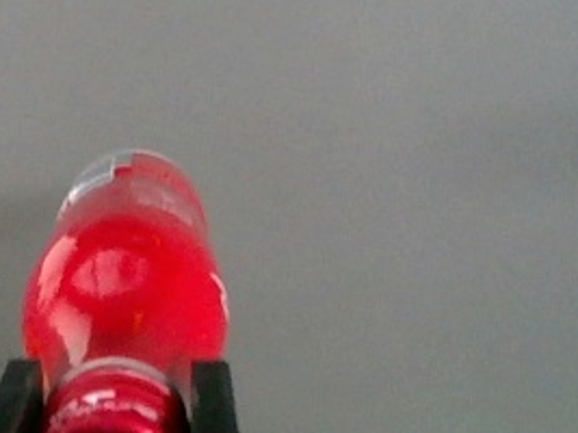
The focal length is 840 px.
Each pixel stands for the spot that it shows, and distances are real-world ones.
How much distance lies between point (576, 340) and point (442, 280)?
12.6 centimetres

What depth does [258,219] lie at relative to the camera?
0.665 metres

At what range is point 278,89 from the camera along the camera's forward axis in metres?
0.631

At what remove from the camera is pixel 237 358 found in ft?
2.313

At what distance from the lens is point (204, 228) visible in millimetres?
252

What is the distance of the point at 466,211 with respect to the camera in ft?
2.249

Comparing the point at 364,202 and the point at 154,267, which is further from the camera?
the point at 364,202

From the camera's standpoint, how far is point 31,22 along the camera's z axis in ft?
1.930

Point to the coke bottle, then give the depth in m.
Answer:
(122, 282), 0.178 m

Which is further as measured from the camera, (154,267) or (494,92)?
(494,92)

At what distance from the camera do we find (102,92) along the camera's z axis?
61.3cm

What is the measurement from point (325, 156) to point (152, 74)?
0.485 feet

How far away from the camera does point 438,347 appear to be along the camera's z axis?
725 millimetres

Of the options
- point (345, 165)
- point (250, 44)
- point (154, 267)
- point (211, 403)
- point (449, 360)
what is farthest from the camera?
point (449, 360)

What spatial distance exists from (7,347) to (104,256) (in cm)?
53.6

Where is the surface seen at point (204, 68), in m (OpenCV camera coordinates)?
(-0.063, -0.111, 0.618)

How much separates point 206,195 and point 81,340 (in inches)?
19.23

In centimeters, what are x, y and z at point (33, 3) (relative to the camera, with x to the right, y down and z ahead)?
(-18.7, -15.6, 58.3)
